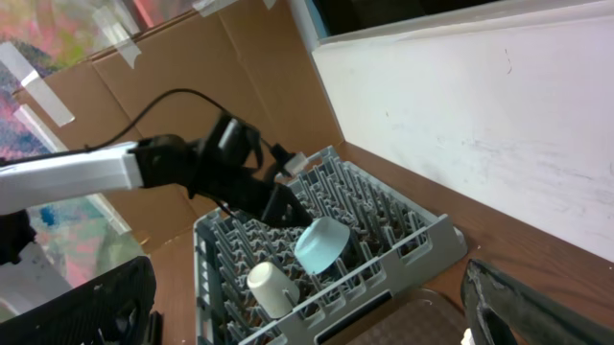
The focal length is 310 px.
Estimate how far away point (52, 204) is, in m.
0.92
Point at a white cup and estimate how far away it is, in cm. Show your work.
Position in the image: (270, 282)
Endpoints: (258, 301), (286, 276)
Size in pixels = √((286 − 258)² + (301 − 276)²) = 38 px
True size ≈ 6.5 cm
Distance from the camera = focal length × true size / size in pixels = 310 × 6.5 / 38 = 53.0 cm
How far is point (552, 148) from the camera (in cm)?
44.5
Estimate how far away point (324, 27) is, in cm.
97.9
